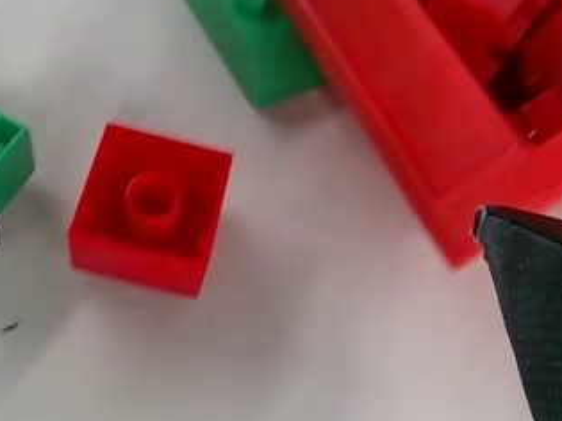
The real-world width of the red block at pixel column 143, row 229 is close to 1.2 in.
From the lens, the red block at pixel column 143, row 229 is about 6.2 in away.
